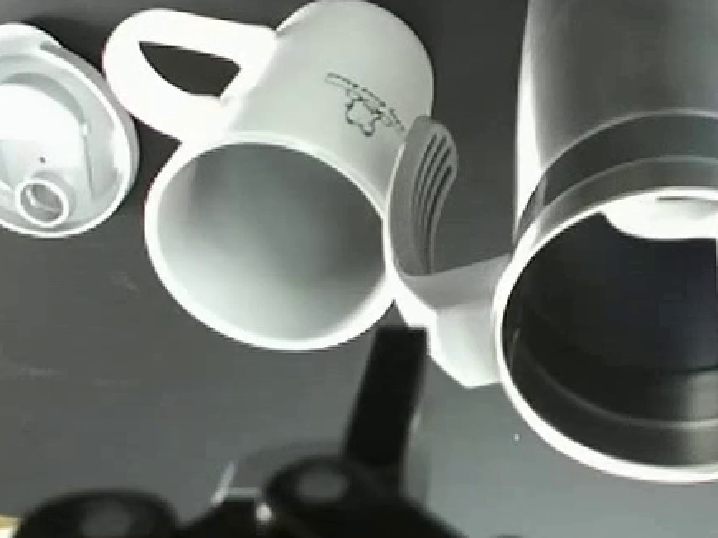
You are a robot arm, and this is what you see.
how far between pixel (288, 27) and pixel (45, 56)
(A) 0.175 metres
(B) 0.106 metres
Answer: (B) 0.106 metres
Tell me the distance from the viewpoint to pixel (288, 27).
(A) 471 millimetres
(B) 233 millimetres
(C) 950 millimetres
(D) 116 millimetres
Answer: (A) 471 millimetres
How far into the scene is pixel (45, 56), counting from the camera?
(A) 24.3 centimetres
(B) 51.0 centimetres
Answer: (B) 51.0 centimetres
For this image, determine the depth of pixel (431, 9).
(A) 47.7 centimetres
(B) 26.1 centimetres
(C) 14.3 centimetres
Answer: (A) 47.7 centimetres
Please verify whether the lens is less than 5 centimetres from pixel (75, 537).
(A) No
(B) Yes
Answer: (A) No
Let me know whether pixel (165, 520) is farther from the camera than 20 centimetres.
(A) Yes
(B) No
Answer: (B) No
